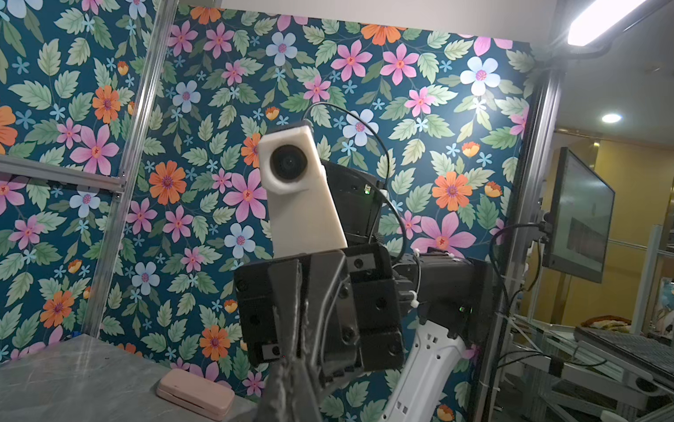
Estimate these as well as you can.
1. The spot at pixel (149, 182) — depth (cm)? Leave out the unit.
78.6
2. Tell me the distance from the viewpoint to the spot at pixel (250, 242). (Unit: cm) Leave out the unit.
77.3
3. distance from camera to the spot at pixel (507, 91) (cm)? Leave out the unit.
77.8
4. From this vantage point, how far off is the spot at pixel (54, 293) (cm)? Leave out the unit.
63.0
